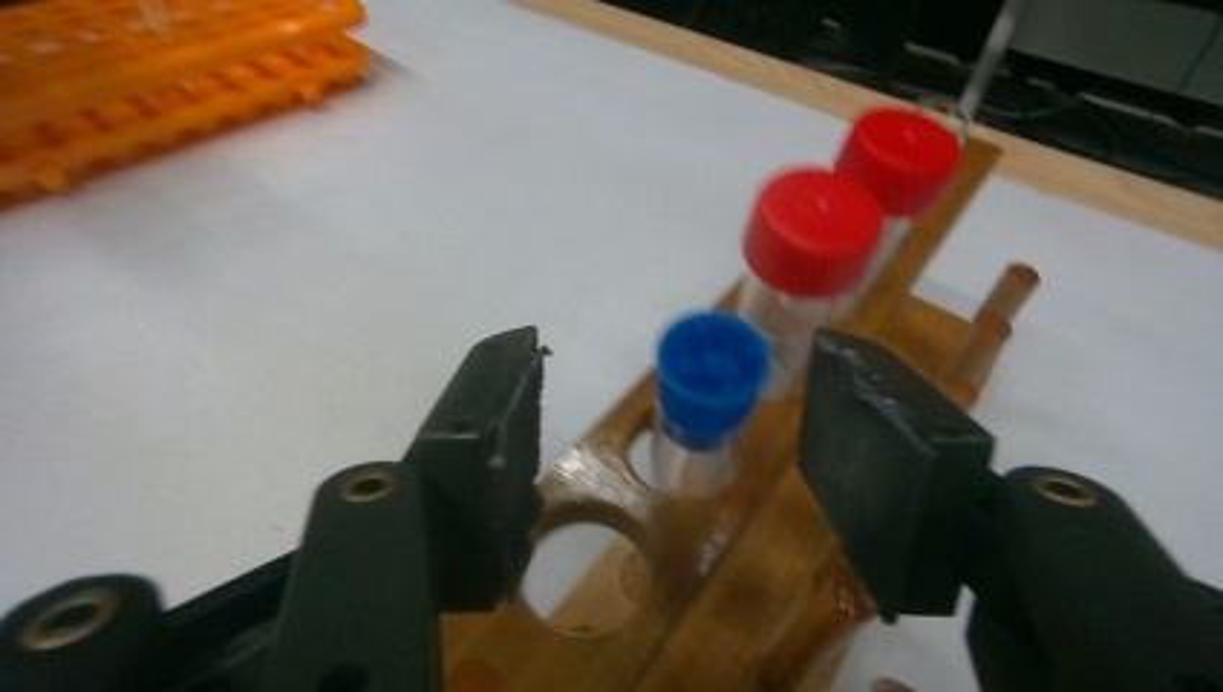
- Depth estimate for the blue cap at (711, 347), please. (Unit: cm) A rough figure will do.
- 9 cm
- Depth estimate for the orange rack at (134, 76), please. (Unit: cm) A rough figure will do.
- 31 cm
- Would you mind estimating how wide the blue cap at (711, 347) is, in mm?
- 15 mm
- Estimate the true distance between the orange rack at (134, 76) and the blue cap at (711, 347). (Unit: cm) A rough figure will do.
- 36 cm
